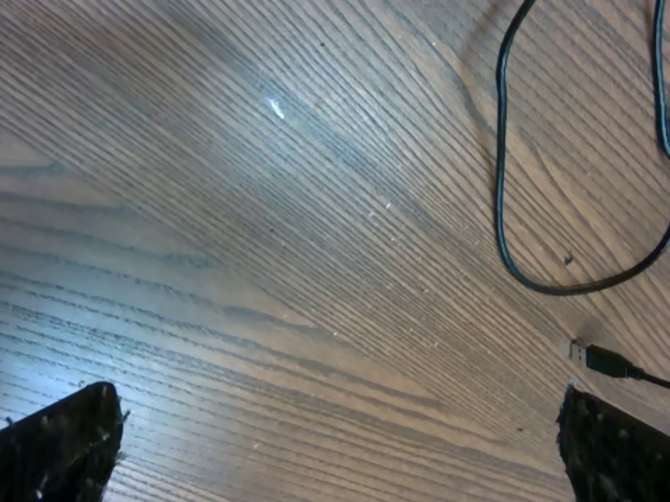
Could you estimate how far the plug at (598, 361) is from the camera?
Roughly 33.0 centimetres.
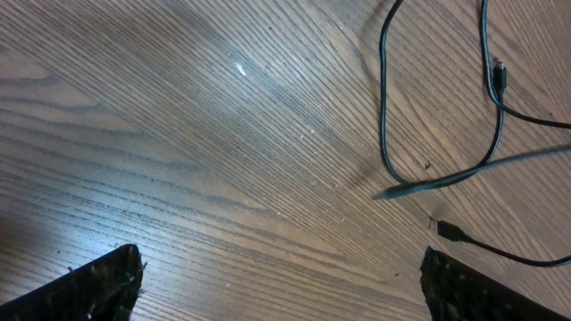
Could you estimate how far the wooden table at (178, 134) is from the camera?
Roughly 22.1 centimetres.
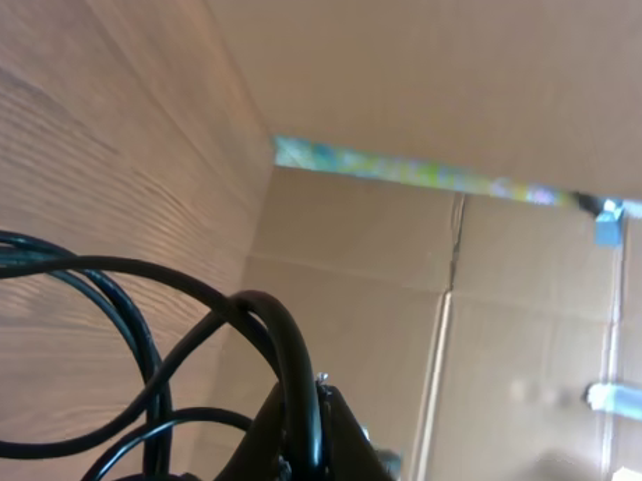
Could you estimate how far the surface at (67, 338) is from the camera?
Roughly 47.3 centimetres.
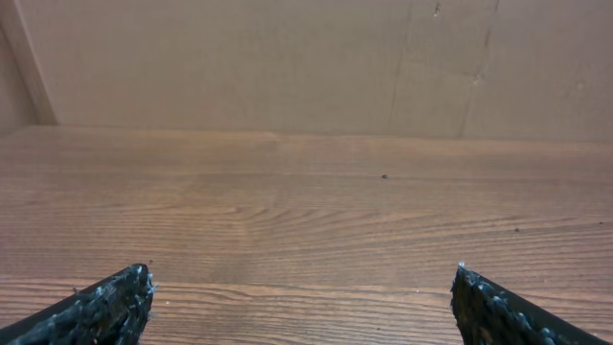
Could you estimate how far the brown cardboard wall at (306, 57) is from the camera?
Roughly 56.0 centimetres.
